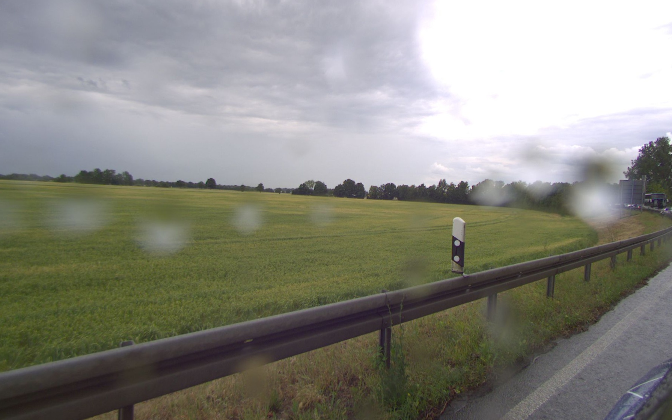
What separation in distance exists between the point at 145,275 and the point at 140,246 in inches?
251

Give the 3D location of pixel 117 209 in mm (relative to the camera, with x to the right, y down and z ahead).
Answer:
(-23871, -43, 40974)

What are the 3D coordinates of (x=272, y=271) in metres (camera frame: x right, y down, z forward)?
(-2.17, 2.04, 12.85)

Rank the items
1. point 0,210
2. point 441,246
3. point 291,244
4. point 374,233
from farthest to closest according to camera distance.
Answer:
1. point 0,210
2. point 374,233
3. point 441,246
4. point 291,244

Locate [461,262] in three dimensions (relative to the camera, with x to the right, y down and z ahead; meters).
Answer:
(5.26, 2.14, 15.63)

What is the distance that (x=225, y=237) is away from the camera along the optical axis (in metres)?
22.4

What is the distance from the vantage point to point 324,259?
624 inches

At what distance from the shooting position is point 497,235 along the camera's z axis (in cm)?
3256

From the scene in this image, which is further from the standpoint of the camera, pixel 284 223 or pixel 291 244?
pixel 284 223

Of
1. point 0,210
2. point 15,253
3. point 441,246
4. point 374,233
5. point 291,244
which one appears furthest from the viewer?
point 0,210

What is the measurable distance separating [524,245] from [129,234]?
2446 centimetres

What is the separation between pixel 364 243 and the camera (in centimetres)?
2220

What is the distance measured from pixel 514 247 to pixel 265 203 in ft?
198

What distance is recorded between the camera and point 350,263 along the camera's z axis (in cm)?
1528

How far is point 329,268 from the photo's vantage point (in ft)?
46.2

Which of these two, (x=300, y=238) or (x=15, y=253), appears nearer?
(x=15, y=253)

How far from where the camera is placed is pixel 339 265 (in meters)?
15.0

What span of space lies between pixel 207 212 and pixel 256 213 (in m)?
6.17

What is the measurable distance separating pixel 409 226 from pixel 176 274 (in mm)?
28479

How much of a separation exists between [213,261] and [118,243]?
6.46 m

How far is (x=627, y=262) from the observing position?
9.47 m

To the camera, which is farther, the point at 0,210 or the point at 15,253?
the point at 0,210

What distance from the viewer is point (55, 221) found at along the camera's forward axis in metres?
26.3
